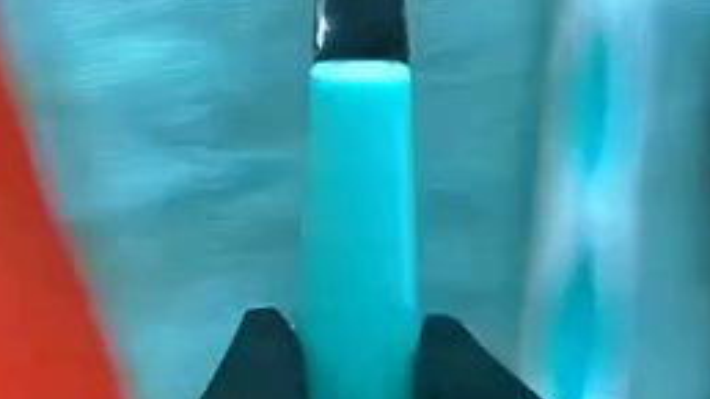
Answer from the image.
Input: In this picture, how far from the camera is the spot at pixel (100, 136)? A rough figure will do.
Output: Roughly 4 inches.
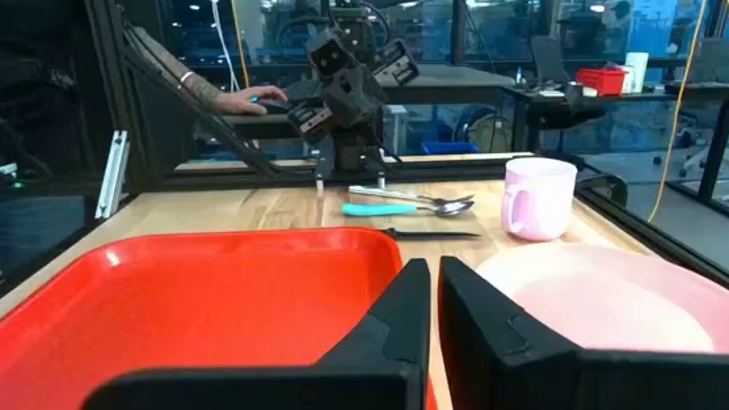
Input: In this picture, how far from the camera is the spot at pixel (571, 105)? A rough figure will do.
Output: Roughly 86 inches.
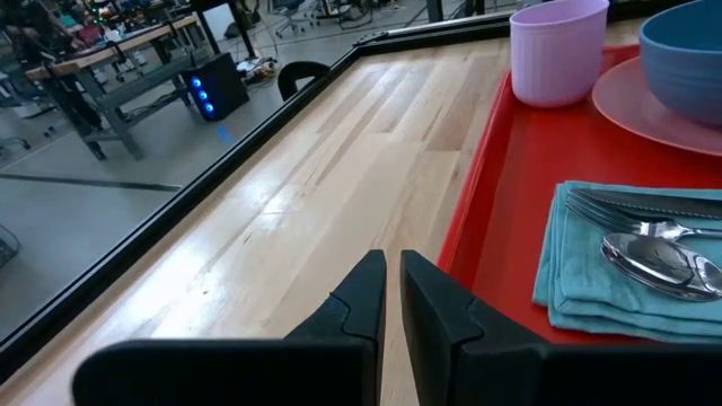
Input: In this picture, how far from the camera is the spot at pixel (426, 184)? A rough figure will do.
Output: Roughly 13 inches.
